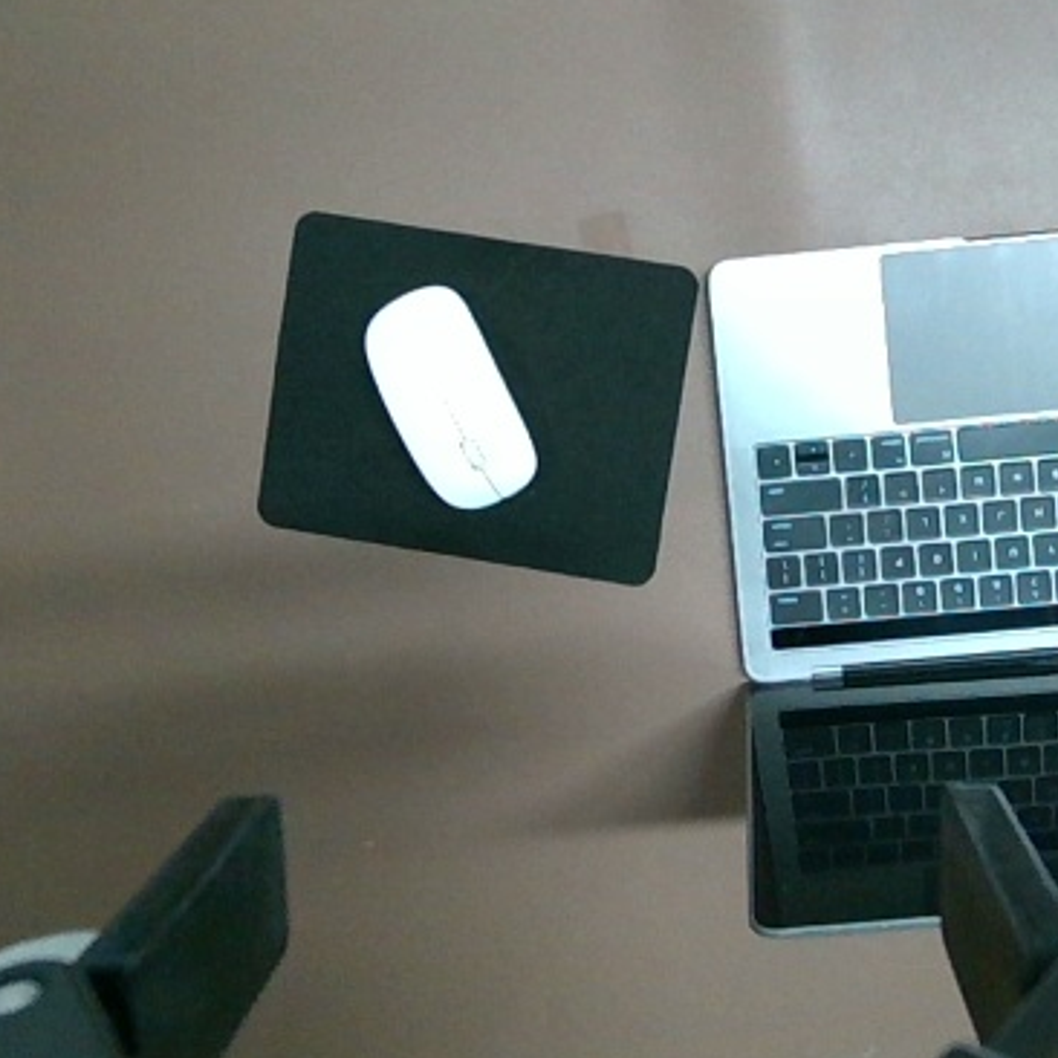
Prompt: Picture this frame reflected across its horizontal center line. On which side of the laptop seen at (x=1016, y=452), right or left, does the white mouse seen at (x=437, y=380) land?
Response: left

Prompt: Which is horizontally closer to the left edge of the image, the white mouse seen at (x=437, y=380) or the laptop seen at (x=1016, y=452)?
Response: the white mouse

